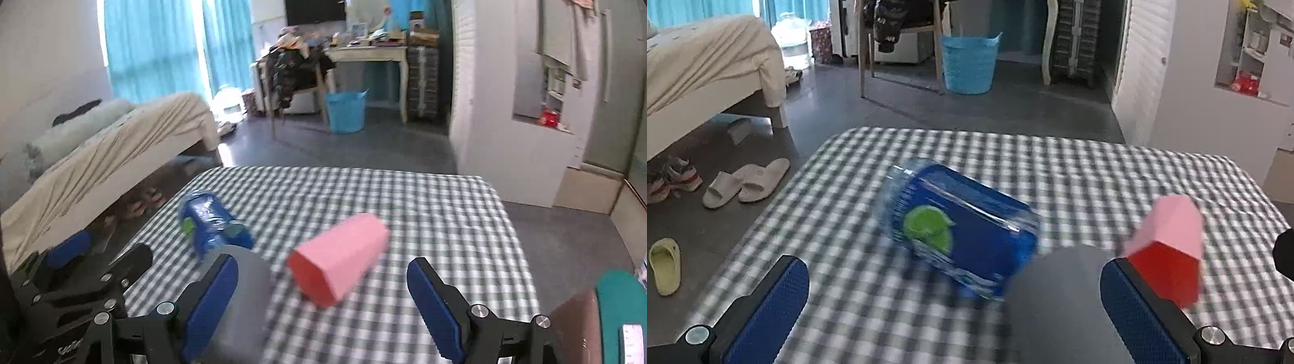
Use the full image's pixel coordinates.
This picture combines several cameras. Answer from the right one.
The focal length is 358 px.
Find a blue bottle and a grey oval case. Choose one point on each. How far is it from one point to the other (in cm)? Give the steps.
Blue bottle: at (961, 229), depth ~ 21.8 cm
Grey oval case: at (1077, 348), depth ~ 13.7 cm
Gap across the image ~ 6.5 cm
Depth gap = 21.8 - 13.7 = 8.1 cm
Straight-line distance = sqrt(gap across the image**2 + depth gap**2) = sqrt(6.5**2 + 8.1**2) = 10.4 cm
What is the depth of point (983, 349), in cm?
20.1
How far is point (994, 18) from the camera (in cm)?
248.6
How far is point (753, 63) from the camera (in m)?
1.327
